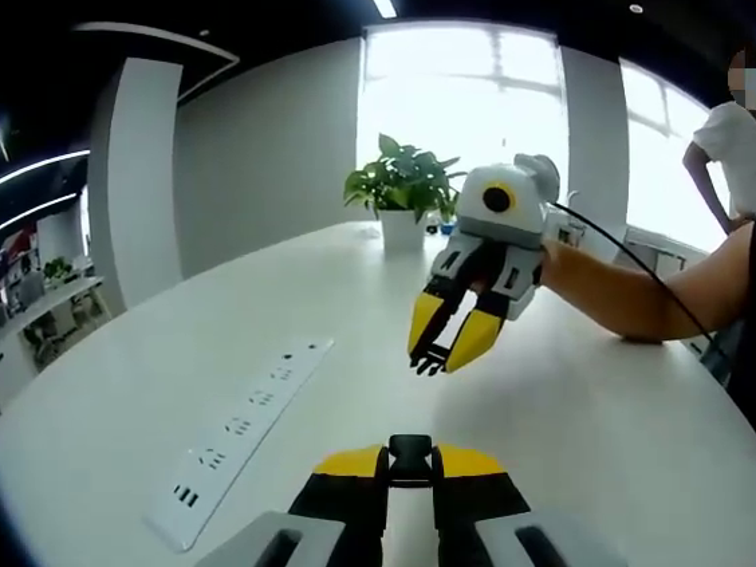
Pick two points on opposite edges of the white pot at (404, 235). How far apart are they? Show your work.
Physical span ≈ 12.8 cm
Edges: (382, 231), (424, 231)
Span in the image = 424 - 382 = 42 px
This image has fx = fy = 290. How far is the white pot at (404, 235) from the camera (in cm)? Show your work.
Depth = focal length · physical span / span in the image = 290 · 12.8 / 42 = 88.4 cm
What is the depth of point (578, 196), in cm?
182.5
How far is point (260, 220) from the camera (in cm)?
218.6
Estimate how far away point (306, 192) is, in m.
2.093
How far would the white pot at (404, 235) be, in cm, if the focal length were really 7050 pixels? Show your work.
Depth = focal length · physical span / span in the image = 7050 · 12.8 / 42 = 2148.6 cm
